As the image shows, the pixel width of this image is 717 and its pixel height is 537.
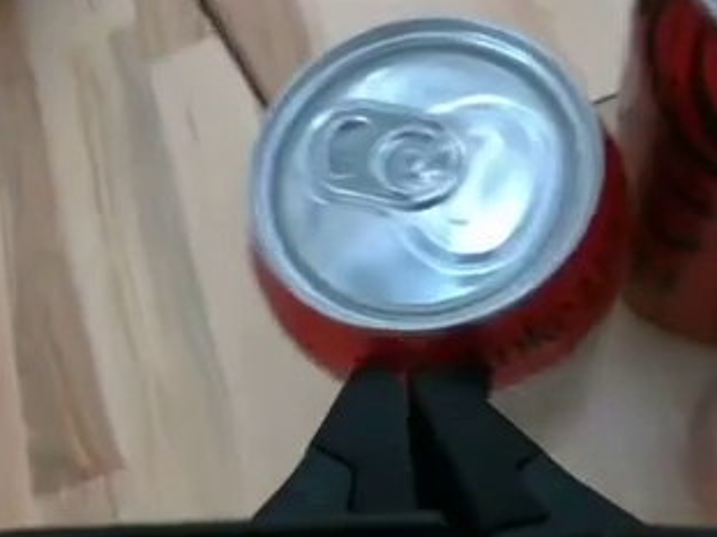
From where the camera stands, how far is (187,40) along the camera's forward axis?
358mm

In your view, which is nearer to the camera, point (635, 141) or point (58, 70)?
point (635, 141)

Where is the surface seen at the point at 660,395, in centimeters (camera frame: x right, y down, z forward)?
(8.3, 3.5, 20.6)

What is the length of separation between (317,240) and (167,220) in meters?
0.220

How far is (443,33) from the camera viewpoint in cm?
12.7

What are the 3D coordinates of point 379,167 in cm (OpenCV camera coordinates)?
(0.3, -1.6, 12.0)

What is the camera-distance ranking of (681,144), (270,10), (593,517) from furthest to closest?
(270,10)
(681,144)
(593,517)

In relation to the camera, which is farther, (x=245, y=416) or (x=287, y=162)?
(x=245, y=416)

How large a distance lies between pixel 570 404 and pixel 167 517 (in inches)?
6.16

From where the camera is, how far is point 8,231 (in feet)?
1.121

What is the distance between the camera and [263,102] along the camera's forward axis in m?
0.333

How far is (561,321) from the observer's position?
118 millimetres

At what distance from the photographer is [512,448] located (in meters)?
0.075

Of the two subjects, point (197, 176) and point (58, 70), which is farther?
point (58, 70)

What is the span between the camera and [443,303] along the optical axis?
11.1 cm

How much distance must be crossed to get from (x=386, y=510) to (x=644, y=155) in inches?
4.35

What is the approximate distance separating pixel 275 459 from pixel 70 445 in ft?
0.288

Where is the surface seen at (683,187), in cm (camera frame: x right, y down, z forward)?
(6.2, -1.5, 14.2)

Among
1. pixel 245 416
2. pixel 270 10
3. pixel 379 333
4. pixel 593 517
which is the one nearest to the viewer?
pixel 593 517

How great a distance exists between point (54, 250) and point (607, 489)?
0.253 metres

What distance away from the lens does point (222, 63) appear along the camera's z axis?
34.8cm

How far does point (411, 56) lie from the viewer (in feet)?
0.420

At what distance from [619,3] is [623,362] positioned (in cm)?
17.4
